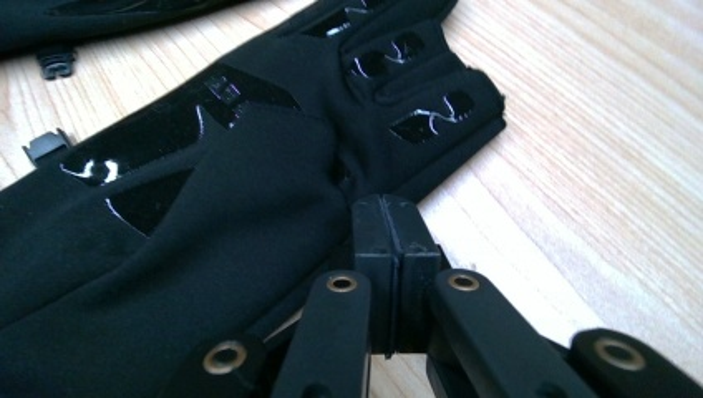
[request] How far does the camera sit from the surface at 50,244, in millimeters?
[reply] 100 mm
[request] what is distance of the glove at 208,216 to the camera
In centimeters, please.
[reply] 10.5 cm
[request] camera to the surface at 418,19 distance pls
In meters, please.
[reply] 0.157 m
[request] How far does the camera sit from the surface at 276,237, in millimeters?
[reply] 107 mm
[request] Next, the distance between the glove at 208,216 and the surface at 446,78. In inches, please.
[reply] 4.0 in
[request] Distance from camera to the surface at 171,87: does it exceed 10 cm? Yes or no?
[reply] Yes
